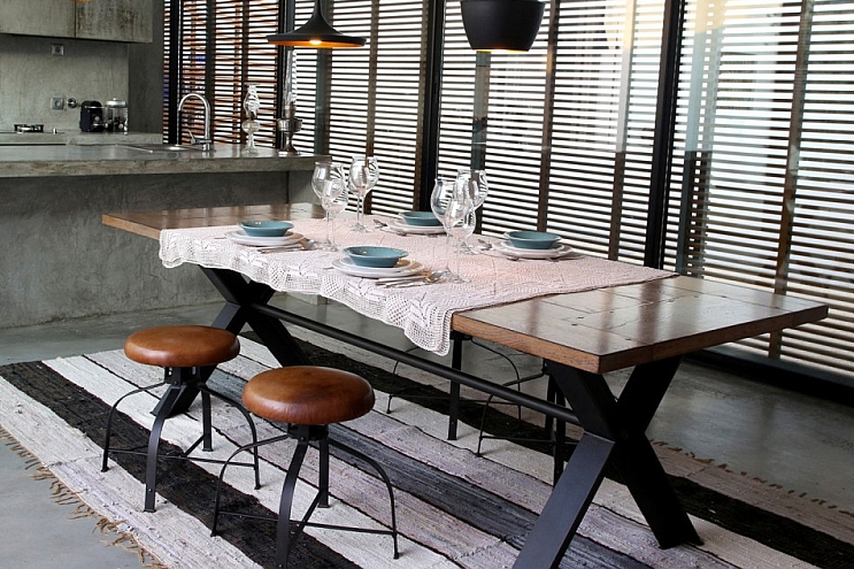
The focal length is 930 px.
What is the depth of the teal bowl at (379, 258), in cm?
262.3
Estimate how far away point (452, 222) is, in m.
2.633
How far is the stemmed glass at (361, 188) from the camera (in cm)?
309.0
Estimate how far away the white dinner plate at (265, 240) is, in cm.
293.4
